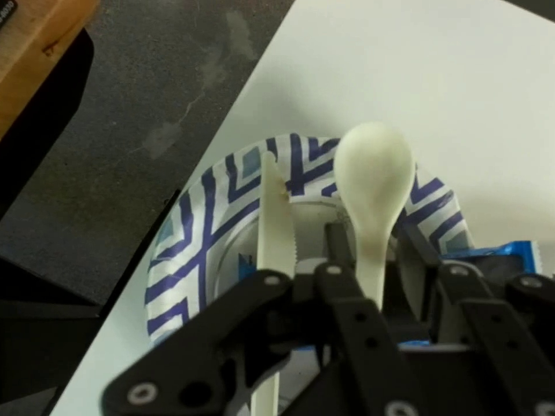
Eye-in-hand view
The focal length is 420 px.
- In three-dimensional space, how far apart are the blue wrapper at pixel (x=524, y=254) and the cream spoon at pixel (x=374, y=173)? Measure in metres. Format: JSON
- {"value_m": 0.071}
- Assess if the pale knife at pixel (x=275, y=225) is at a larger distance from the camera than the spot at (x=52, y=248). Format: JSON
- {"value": false}
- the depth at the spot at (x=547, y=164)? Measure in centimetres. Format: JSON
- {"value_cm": 23.7}
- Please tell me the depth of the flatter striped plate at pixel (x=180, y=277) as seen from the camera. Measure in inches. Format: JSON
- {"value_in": 7.3}
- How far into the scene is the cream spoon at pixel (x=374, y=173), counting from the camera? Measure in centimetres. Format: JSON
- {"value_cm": 18.0}
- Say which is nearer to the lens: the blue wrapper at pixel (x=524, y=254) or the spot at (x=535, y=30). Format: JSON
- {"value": "blue wrapper at pixel (x=524, y=254)"}
